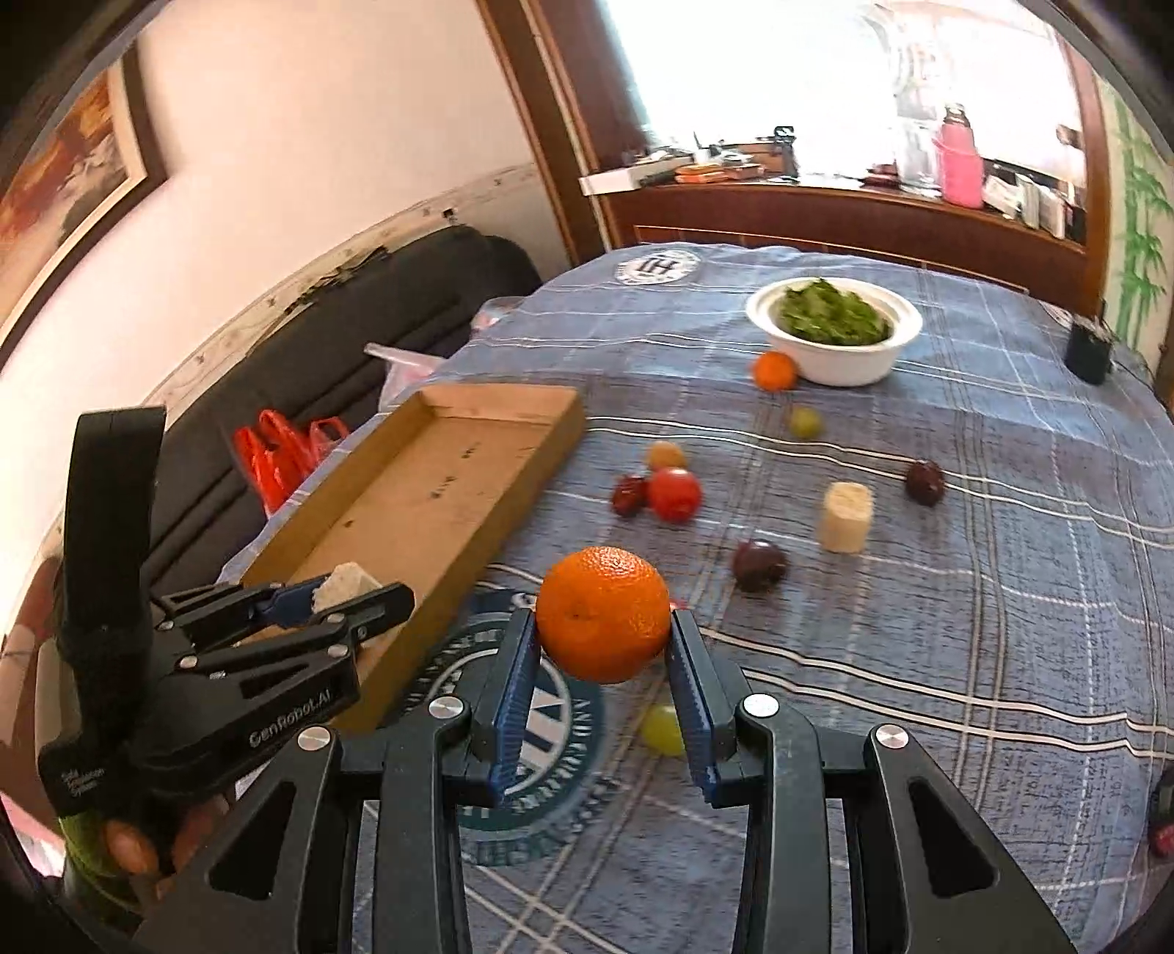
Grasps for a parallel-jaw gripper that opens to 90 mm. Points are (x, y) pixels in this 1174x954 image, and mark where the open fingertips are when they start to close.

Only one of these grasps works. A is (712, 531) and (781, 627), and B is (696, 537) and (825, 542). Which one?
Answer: A

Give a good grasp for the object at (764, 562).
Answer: [[698, 586], [814, 558]]

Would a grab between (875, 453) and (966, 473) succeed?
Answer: No

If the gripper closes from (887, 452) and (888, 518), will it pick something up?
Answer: No

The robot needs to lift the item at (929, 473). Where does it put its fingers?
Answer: [[919, 457], [924, 525]]

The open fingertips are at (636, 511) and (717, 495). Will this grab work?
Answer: Yes

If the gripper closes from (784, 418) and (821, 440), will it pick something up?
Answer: Yes

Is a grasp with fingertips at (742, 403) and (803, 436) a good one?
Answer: No

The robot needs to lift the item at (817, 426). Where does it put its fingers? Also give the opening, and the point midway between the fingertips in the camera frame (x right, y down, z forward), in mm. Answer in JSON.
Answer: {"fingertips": [[776, 422], [834, 434]], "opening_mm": 44, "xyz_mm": [145, -54, 292]}

